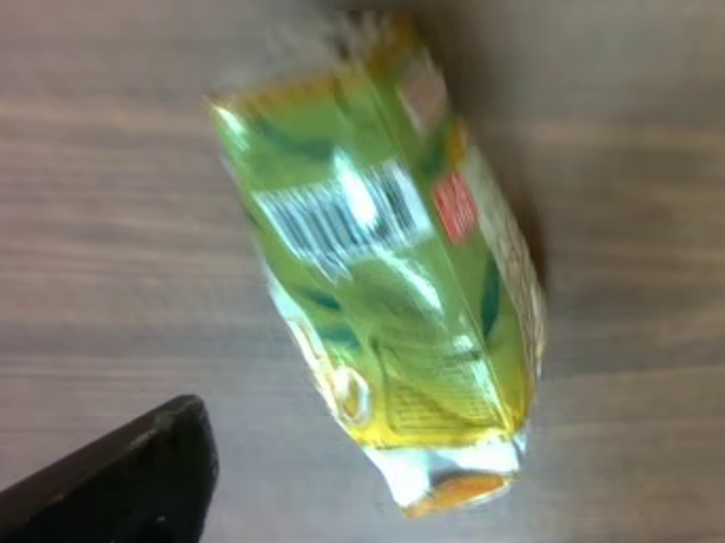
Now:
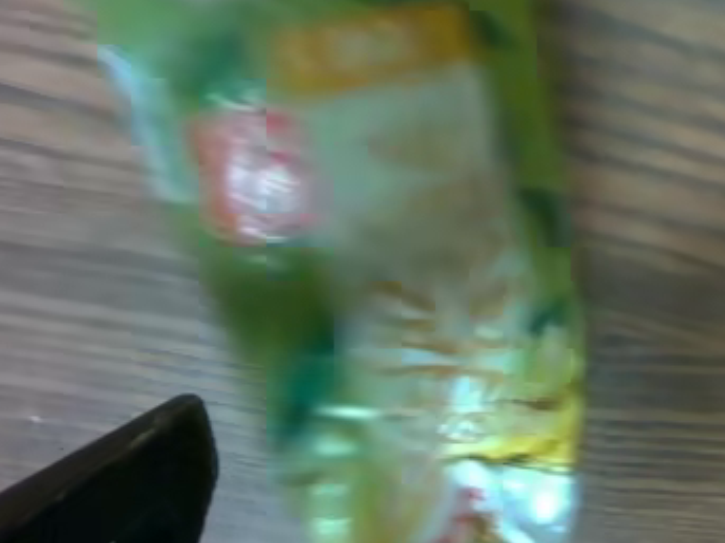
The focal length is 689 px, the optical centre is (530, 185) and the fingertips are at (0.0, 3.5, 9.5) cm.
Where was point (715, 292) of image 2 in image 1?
[605, 299]
